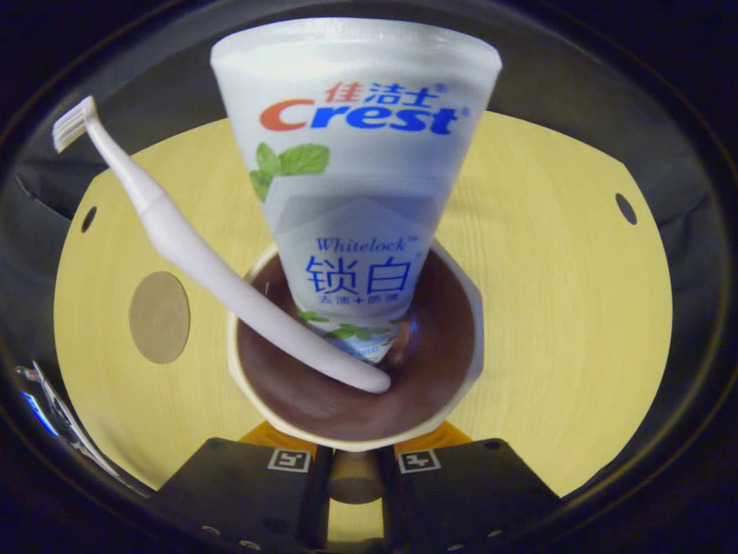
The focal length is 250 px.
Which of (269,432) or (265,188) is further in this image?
(269,432)

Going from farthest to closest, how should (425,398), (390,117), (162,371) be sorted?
(162,371) → (425,398) → (390,117)

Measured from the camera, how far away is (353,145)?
0.120ft

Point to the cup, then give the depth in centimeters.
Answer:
[344,412], 8.2 centimeters

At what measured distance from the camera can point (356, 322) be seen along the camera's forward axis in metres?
0.081

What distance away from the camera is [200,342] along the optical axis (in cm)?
16.2

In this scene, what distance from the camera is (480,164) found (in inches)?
8.06

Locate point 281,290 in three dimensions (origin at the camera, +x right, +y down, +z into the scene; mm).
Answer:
(-31, 5, 83)

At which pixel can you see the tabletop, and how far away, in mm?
(553, 308), 169 mm

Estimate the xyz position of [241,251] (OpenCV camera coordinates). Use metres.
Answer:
(-0.104, -0.024, 0.183)

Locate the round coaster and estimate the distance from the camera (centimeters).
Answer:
(159, 317), 16.5 centimeters

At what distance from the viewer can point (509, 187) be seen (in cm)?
19.8

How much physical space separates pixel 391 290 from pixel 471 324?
2.9 cm

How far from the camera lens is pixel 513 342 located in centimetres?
16.3

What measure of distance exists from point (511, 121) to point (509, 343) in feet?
1.048

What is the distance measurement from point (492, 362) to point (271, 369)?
15.7 centimetres

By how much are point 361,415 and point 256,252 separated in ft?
0.521

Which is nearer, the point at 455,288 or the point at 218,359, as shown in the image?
the point at 455,288

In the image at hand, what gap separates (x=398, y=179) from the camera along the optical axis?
1.71 inches

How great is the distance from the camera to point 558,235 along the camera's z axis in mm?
186
